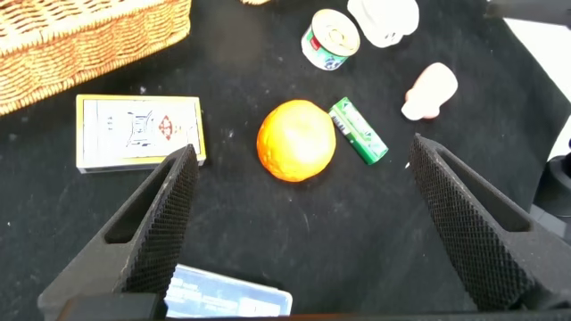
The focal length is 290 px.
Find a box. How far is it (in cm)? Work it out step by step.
Position in the image: (134, 127)
Edges: (141, 96), (141, 168)
Size in the image = 168 - 96 = 72 px
Real size: about 6.3 cm
Distance = focal length * real size / size in the image = 290 * 6.3 / 72 = 25.4 cm
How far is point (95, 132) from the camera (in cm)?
22.4
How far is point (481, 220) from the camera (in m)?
0.079
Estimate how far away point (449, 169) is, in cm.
9.6
